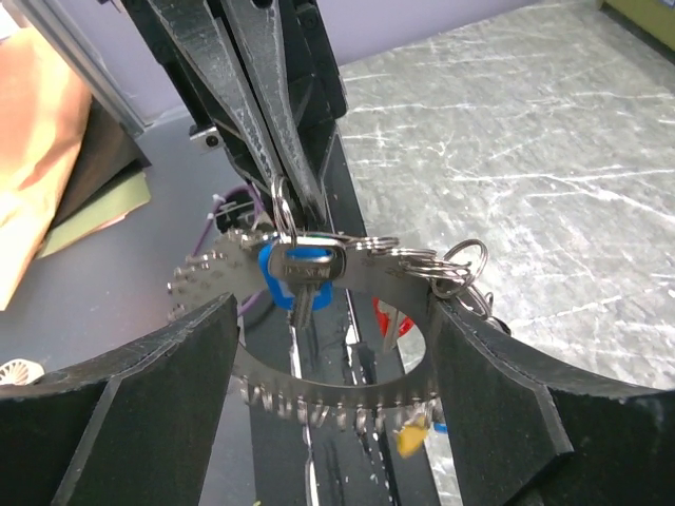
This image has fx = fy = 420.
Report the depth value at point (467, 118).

0.555 metres

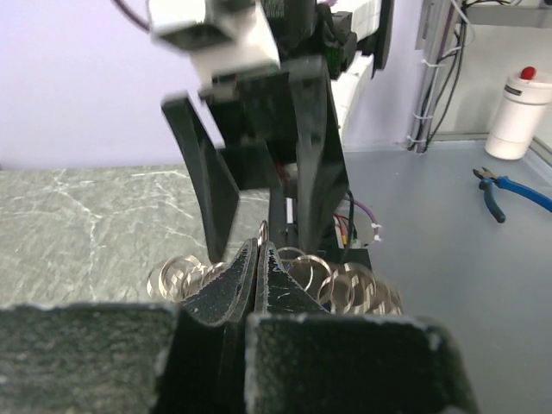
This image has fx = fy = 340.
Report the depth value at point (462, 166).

0.694 metres

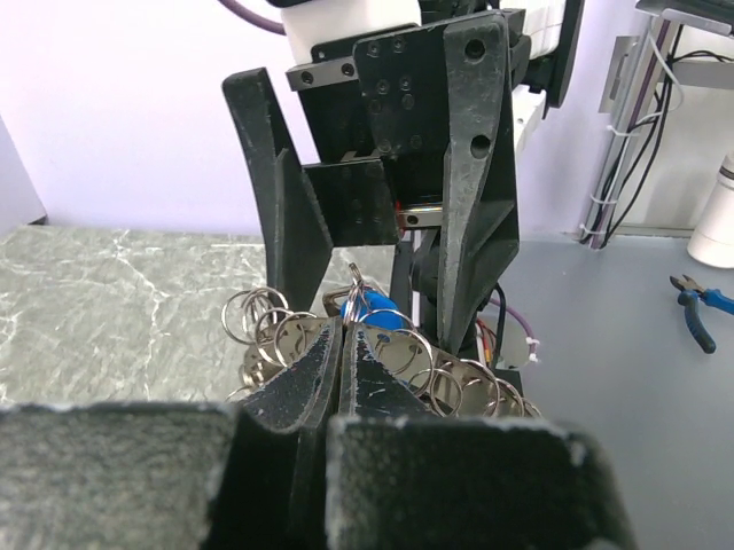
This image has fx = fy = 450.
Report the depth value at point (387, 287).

0.659 metres

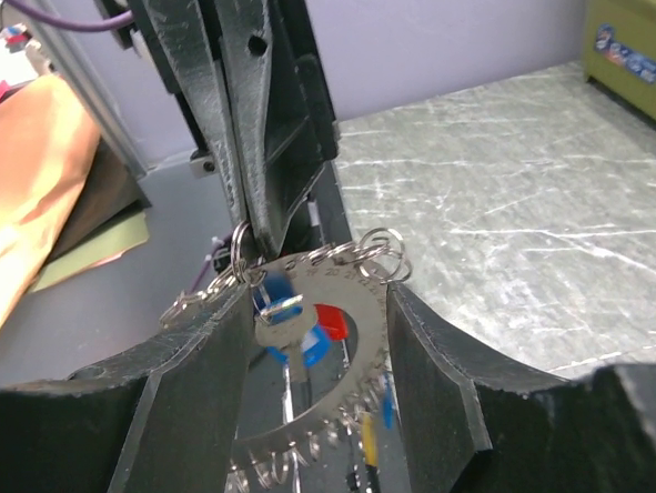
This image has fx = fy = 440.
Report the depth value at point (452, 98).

0.734 metres

